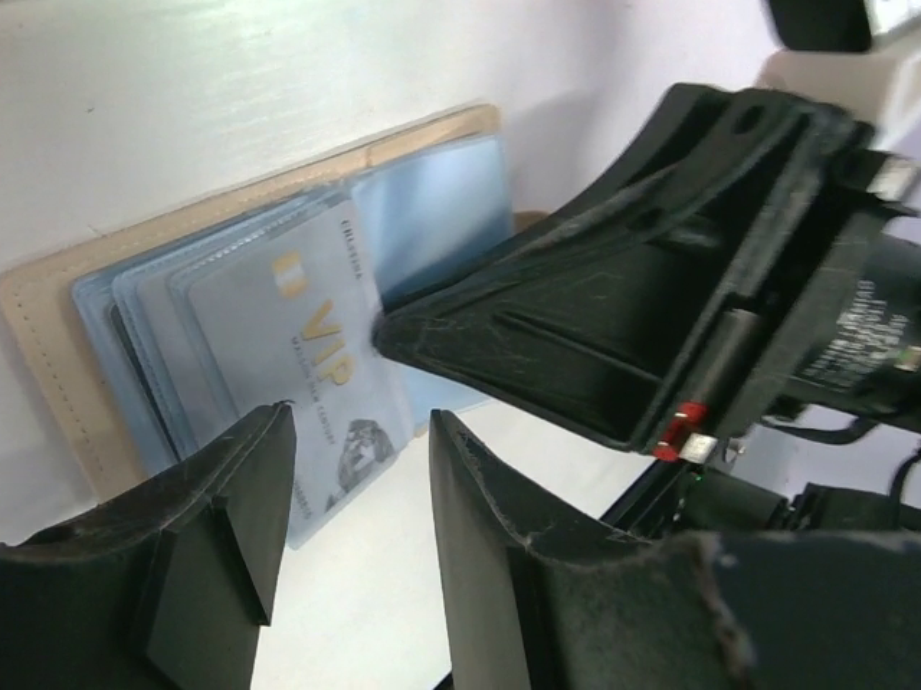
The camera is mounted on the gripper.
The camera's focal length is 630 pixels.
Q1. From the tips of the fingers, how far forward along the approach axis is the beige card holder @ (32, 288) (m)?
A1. 0.009 m

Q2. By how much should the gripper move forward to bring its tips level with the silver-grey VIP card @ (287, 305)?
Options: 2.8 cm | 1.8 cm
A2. 2.8 cm

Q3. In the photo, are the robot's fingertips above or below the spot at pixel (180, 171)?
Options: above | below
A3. below

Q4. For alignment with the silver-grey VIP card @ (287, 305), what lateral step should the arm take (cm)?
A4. left by 1.9 cm

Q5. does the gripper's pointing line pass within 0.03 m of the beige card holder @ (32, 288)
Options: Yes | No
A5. No

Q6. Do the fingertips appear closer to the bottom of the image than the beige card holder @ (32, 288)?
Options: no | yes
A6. yes

